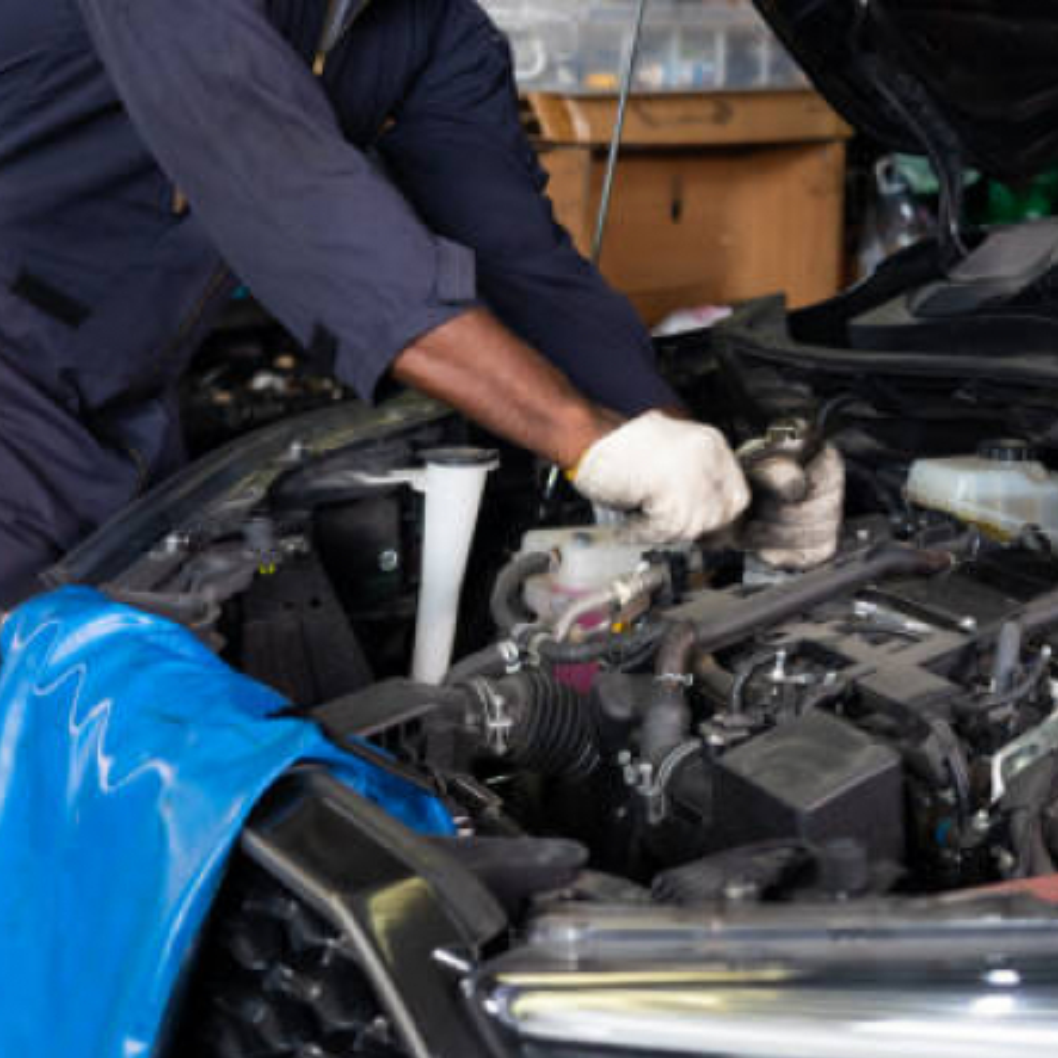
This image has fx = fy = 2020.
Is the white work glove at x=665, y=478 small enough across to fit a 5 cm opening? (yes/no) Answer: no
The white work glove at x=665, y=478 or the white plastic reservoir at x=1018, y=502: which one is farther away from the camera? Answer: My answer is the white plastic reservoir.
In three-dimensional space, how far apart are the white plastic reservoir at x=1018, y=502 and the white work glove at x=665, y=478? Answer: It comes to 46.8 cm.
